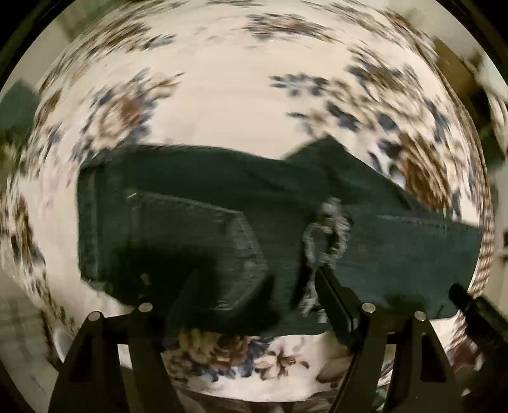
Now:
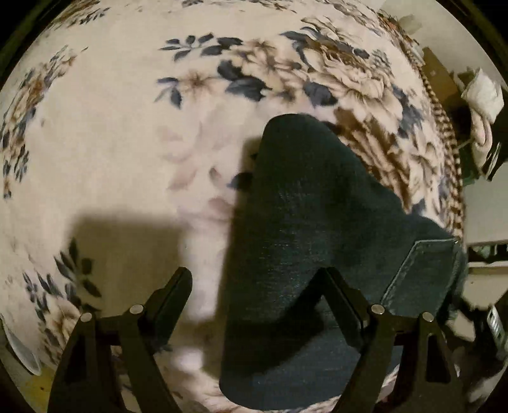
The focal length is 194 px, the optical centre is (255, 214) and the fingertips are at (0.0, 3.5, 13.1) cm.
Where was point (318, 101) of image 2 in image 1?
[387, 127]
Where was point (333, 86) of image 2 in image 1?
[392, 114]
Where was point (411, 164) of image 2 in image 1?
[447, 162]
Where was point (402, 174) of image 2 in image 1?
[442, 171]
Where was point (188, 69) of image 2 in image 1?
[308, 107]
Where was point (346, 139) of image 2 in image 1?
[406, 152]
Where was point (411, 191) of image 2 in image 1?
[449, 183]
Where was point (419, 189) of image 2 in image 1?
[455, 181]
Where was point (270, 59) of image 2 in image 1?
[350, 96]
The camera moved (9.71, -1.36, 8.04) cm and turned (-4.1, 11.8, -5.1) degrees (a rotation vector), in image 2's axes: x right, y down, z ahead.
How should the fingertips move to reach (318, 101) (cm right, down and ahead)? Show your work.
In image 1: (387, 127)
Lens distortion: too large to triangulate
Depth by eye: about 16.8 cm
Right of the camera: about 6.5 cm
Down from the camera: about -11.6 cm
Offset = (right, down, depth) - fingertips = (6.5, -11.6, 16.8) - (0.0, 3.5, 13.1) = (6.5, -15.1, 3.7) cm
Is that point where the fingertips would close? no
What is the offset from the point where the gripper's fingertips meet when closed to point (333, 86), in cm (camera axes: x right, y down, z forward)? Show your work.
In image 1: (392, 114)
Lens distortion: too large to triangulate
Depth by eye: about 18.1 cm
Right of the camera: about 9.3 cm
Down from the camera: about -15.2 cm
Offset = (right, down, depth) - fingertips = (9.3, -15.2, 18.1) - (0.0, 3.5, 13.1) = (9.3, -18.7, 5.0) cm
Is that point where the fingertips would close? no
